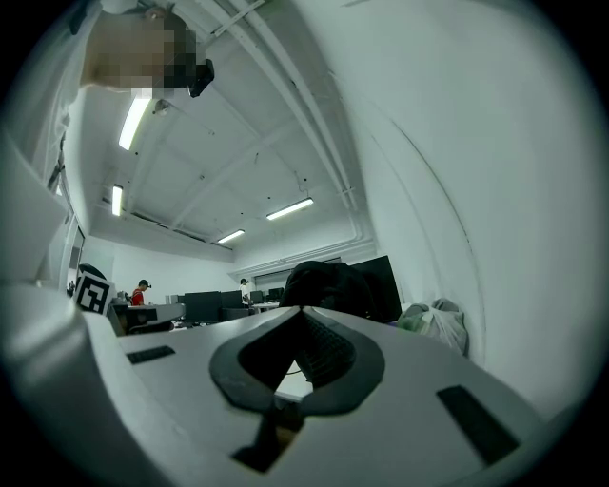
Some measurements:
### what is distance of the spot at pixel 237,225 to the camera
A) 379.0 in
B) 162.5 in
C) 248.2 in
B) 162.5 in

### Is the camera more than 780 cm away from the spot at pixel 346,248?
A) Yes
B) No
B) No

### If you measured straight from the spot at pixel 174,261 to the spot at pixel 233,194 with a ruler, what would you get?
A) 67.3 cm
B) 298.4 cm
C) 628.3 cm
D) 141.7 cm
B) 298.4 cm

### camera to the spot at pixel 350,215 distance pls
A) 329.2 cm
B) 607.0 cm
A) 329.2 cm

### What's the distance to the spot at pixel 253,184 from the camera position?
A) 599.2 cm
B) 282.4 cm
B) 282.4 cm

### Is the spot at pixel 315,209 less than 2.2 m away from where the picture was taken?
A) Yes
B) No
B) No

